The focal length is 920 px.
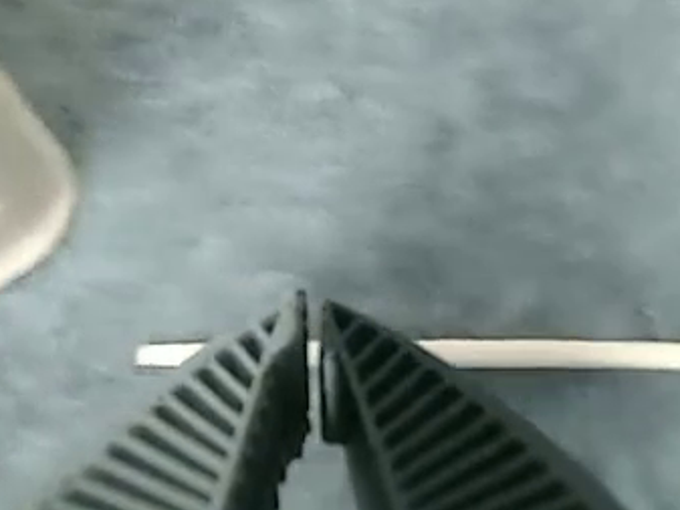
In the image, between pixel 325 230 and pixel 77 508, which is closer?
pixel 77 508

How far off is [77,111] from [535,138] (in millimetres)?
92

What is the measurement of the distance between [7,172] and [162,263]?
35mm

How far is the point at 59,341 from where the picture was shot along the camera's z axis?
0.18 metres

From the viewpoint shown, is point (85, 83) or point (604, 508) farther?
point (85, 83)

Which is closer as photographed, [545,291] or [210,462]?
[210,462]

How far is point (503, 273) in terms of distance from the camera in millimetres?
178

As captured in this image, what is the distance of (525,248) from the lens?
179 millimetres

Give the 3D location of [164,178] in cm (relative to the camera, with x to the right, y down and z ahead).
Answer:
(-3.4, -1.5, 18.1)

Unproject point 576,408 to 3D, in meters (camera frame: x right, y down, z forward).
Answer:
(0.045, 0.029, 0.177)

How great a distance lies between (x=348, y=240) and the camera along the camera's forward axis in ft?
0.59

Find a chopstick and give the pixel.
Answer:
(670,357)

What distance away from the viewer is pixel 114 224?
180 mm

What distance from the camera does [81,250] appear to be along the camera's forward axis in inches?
7.09

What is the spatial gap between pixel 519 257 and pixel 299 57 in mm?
60

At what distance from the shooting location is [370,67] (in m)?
0.18

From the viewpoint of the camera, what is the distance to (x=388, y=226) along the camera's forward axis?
179 mm

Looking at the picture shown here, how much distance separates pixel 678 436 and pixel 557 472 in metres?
0.10
